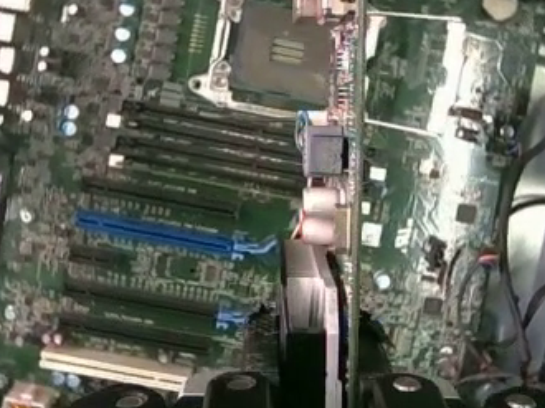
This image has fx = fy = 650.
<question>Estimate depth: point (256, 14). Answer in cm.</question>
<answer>35.6 centimeters</answer>
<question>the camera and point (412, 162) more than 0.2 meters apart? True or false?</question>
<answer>True</answer>
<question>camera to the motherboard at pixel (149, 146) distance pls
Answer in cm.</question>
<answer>36.8 centimeters</answer>
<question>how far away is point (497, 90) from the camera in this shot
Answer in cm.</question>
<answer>36.6 centimeters</answer>
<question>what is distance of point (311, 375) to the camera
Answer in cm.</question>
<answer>12.7 centimeters</answer>
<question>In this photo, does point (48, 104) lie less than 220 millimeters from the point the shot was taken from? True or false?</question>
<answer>False</answer>
